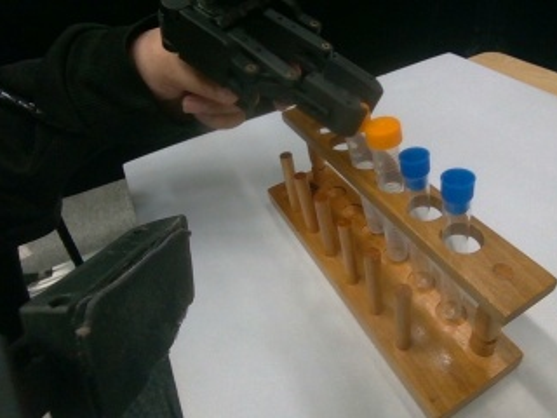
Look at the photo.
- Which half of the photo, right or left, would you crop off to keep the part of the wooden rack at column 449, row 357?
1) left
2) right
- 1
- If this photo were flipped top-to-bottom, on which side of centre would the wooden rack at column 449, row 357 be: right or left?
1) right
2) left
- 1
